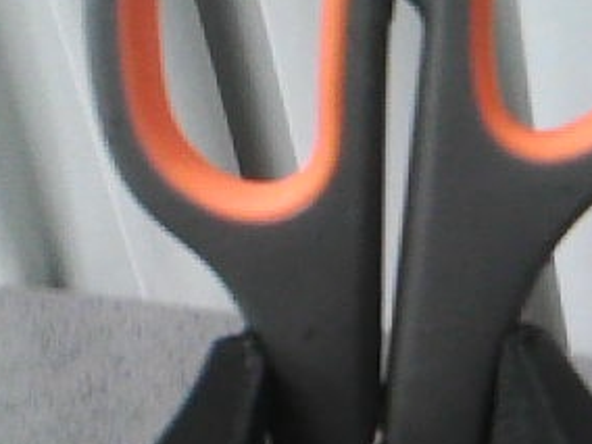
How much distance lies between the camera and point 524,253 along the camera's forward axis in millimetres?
99

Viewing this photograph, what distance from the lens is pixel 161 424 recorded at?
0.456 metres

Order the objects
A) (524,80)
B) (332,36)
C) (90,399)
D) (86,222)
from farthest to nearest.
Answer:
(86,222) → (90,399) → (524,80) → (332,36)

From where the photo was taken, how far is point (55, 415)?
1.571ft

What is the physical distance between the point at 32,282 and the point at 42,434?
181 millimetres

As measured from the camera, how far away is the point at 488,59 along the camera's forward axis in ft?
0.314

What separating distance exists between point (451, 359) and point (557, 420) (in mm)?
16

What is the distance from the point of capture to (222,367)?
4.16 inches

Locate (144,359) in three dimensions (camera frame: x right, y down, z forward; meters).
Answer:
(-0.072, 0.066, 0.509)

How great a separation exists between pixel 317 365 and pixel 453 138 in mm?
27

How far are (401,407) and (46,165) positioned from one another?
531 mm

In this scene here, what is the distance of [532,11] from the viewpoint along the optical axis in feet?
1.289

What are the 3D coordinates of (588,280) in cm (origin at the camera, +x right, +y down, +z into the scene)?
(12.6, 2.5, 43.4)

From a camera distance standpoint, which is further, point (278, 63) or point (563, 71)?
point (278, 63)

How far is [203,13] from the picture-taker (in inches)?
19.68

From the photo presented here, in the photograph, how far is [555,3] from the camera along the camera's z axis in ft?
1.255

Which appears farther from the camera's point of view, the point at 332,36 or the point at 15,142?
the point at 15,142

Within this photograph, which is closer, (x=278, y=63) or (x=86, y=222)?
(x=278, y=63)

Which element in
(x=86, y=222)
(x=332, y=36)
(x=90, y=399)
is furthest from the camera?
(x=86, y=222)

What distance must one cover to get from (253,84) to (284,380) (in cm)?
40.8

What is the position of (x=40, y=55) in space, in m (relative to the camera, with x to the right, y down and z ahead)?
(-0.139, -0.092, 0.569)

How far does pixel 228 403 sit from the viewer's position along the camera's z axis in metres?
0.097
